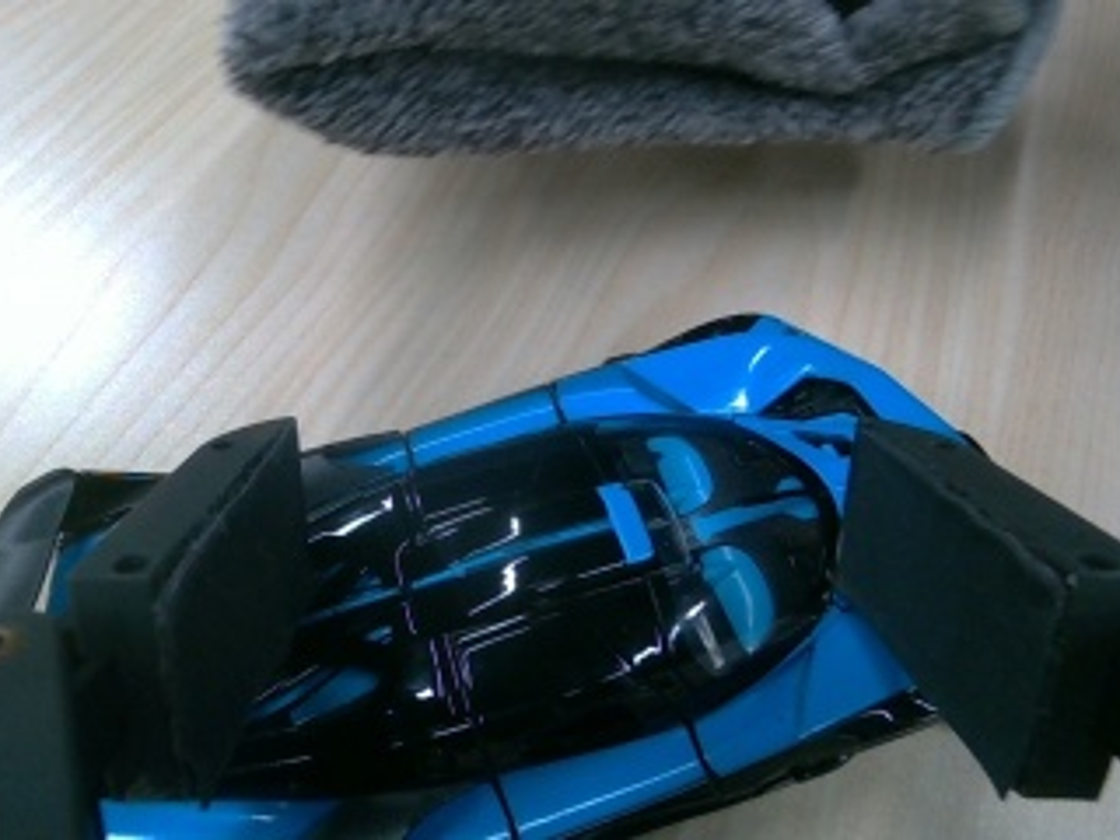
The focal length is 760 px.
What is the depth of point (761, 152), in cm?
18.5
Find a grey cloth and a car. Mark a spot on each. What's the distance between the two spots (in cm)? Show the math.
Grey cloth: pixel (414, 78), depth: about 13.5 cm
Car: pixel (586, 659), depth: about 9.2 cm
Offset across the image: about 9.3 cm
Depth offset = 13.5 - 9.2 = 4.3 cm
Distance = sqrt(offset across the image^2 + depth offset^2) = sqrt(9.3^2 + 4.3^2) = 10.2 cm
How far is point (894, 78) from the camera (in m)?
0.139
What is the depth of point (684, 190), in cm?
17.9
